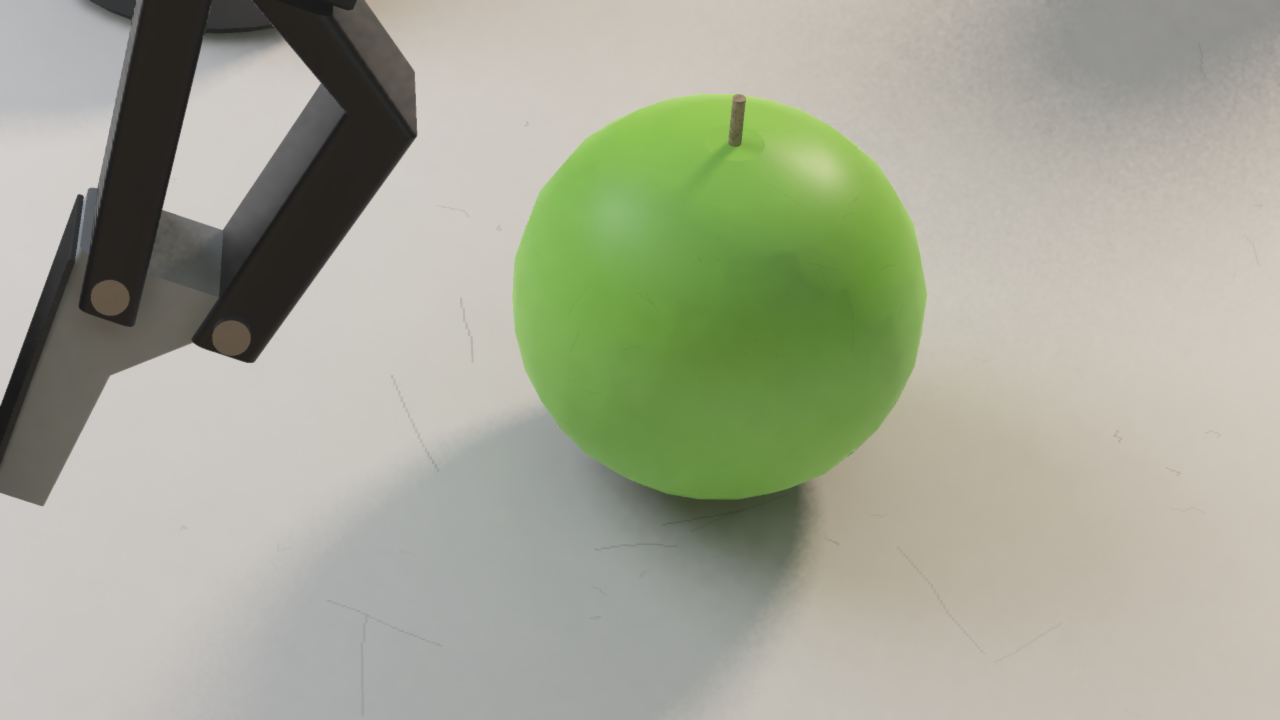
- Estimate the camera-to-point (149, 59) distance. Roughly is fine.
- About 22 inches
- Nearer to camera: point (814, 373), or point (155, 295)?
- Point (155, 295)
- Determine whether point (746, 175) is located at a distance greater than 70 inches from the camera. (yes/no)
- No
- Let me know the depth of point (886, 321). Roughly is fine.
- About 35 inches
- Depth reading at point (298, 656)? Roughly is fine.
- About 35 inches
